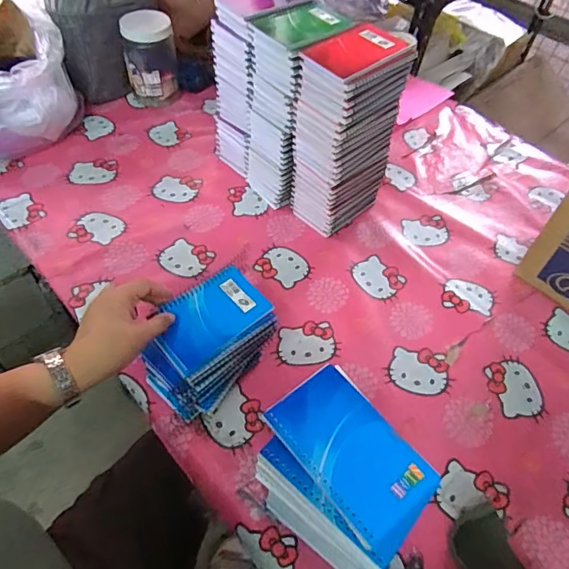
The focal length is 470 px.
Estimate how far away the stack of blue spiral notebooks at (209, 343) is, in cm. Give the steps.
Endpoints: (154, 391), (258, 290)
Real size ≈ 18.2 cm
Size in pixels = √((258 - 154)² + (391 - 290)²) = 145 px
Distance from the camera = focal length × real size / size in pixels = 470 × 18.2 / 145 = 59.0 cm
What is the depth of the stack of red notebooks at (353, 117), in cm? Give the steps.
Endpoints: (372, 24), (317, 232)
Real size ≈ 33.3 cm
Size in pixels = √((372 - 317)² + (232 - 24)²) = 215 px
Distance from the camera = focal length × real size / size in pixels = 470 × 33.3 / 215 = 72.8 cm
